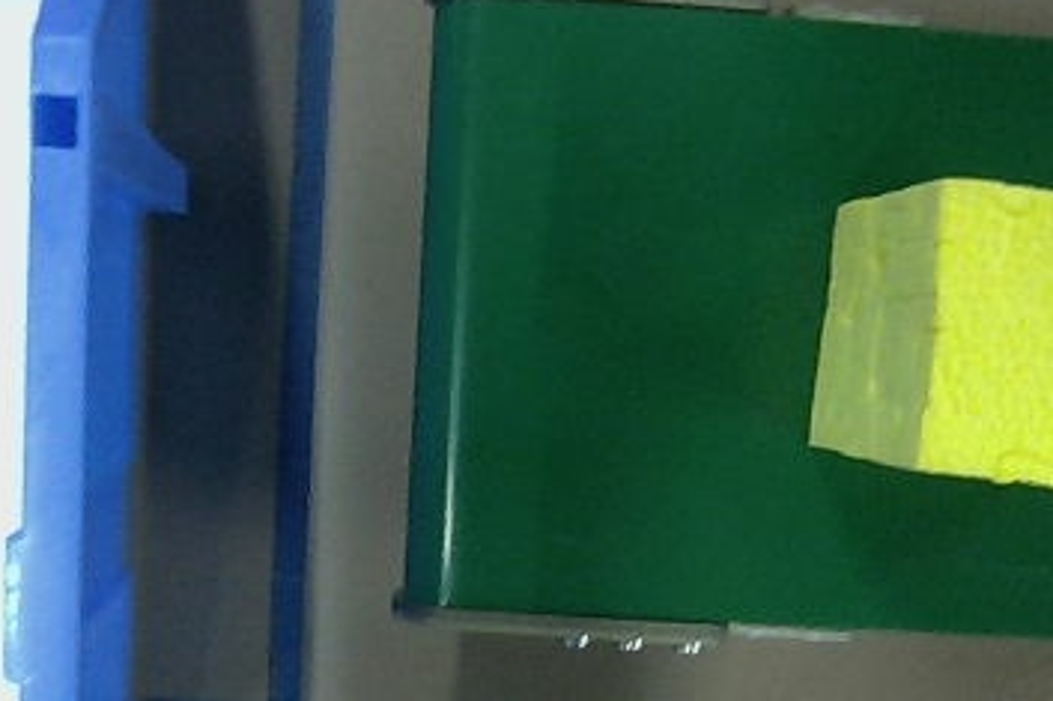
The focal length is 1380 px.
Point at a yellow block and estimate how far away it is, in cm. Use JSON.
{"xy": [1015, 326], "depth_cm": 28.4}
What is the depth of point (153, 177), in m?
0.337
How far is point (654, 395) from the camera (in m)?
0.333
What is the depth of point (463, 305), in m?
0.331
